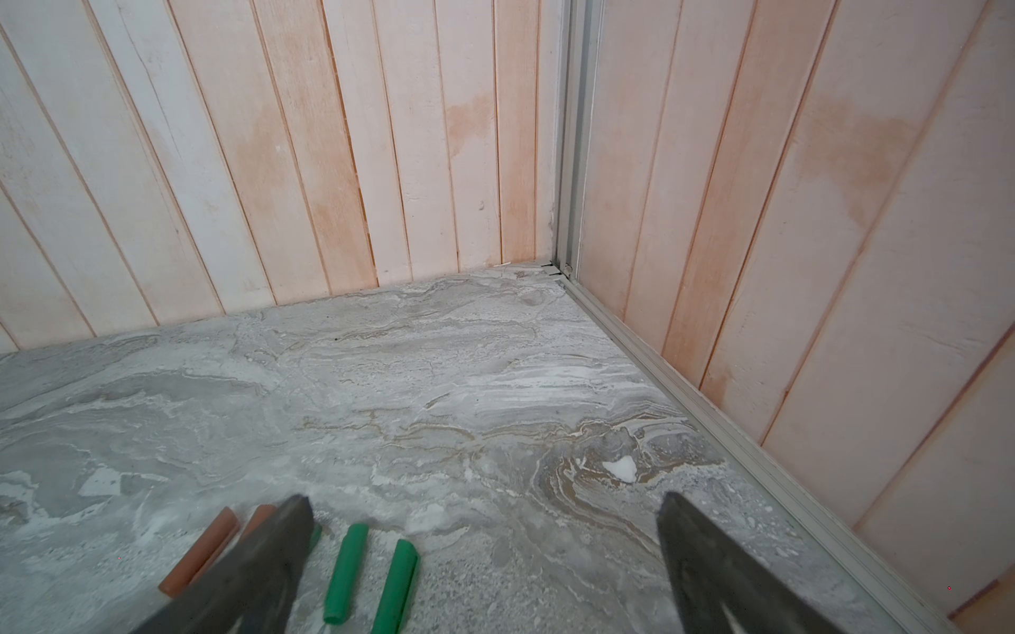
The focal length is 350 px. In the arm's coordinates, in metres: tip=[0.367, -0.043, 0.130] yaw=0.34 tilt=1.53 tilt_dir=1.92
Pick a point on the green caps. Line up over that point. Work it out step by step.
Green caps: pixel (345, 571)
Where the gripper would land: below the picture
Offset right in the picture ≈ -0.085 m
Offset up in the picture ≈ 0.043 m
Picture right, in the arm's axes = (cos(yaw), sin(yaw)) = (cos(0.34), sin(0.34)) = (0.943, 0.333)
Picture up, in the arm's axes = (-sin(yaw), cos(yaw)) = (-0.333, 0.943)
Move = offset right × picture right + offset up × picture up = -0.085 × (0.943, 0.333) + 0.043 × (-0.333, 0.943) = (-0.094, 0.012) m
Target = tip + move = (0.367, -0.043) + (-0.094, 0.012) = (0.273, -0.031) m
Length of the move = √((-0.094)² + 0.012²) = 0.095 m
Lined up to begin with (within 0.02 m)? 0.095 ≥ 0.02, so no
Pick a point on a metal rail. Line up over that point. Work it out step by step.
Metal rail: pixel (685, 385)
Where the gripper would land: below the picture
Offset right in the picture ≈ 0.166 m
Offset up in the picture ≈ 0.191 m
Picture right, in the arm's axes = (cos(yaw), sin(yaw)) = (cos(0.34), sin(0.34)) = (0.943, 0.333)
Picture up, in the arm's axes = (-sin(yaw), cos(yaw)) = (-0.333, 0.943)
Move = offset right × picture right + offset up × picture up = 0.166 × (0.943, 0.333) + 0.191 × (-0.333, 0.943) = (0.093, 0.235) m
Target = tip + move = (0.367, -0.043) + (0.093, 0.235) = (0.460, 0.192) m
Length of the move = √(0.093² + 0.235²) = 0.253 m
Lined up to begin with (within 0.02 m)? 0.253 ≥ 0.02, so no
